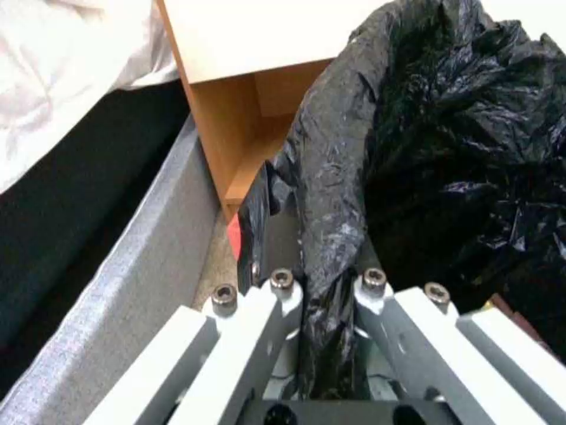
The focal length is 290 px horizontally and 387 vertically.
Between pixel (60,225) and pixel (463,63), the greater distance from the camera belongs to pixel (60,225).
Pixel (439,38) lies at roughly 173 millimetres from the camera.
Pixel (163,209) lies at roughly 492 millimetres from the camera.
Pixel (209,272) lies at roughly 616 millimetres from the camera.
The z-distance from the camera to pixel (483,23) is 175 millimetres.
From the lens, pixel (20,334) is about 323 millimetres away.
The segment joining pixel (60,225) and pixel (439,38) has a length of 437 millimetres.
